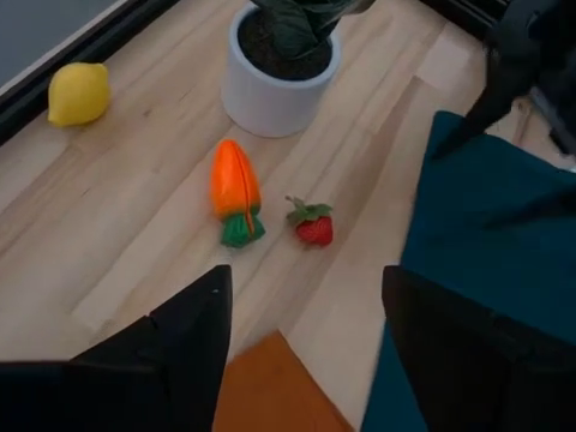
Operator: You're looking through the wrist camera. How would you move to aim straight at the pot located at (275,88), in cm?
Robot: 1.0cm to the left / 4.9cm up
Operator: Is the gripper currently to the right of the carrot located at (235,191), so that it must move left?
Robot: yes
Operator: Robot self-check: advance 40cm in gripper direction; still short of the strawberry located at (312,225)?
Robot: no
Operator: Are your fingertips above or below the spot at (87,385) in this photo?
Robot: above
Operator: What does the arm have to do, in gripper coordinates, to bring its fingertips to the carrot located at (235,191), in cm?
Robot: 4.0cm to the left / 2.7cm down / 19.6cm forward
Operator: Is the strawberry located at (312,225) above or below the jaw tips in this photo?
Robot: above
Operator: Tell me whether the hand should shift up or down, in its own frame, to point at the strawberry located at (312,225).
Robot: down
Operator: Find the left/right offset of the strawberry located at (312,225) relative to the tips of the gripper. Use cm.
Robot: 2.1cm to the right
